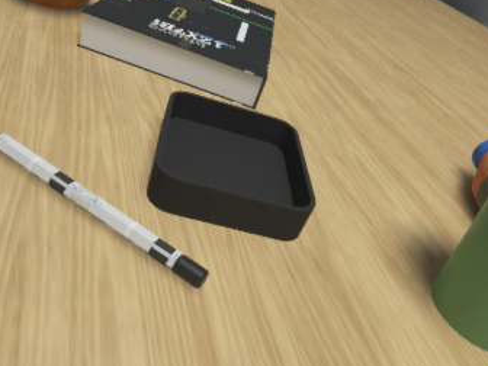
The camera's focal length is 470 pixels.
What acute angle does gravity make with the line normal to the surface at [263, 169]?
0°
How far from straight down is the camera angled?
57°
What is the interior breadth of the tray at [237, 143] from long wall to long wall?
0.081 m
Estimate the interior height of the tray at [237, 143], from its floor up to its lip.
0.019 m
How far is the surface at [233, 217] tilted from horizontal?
90°
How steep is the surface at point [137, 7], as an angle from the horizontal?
0°
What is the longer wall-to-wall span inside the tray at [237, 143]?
0.092 m
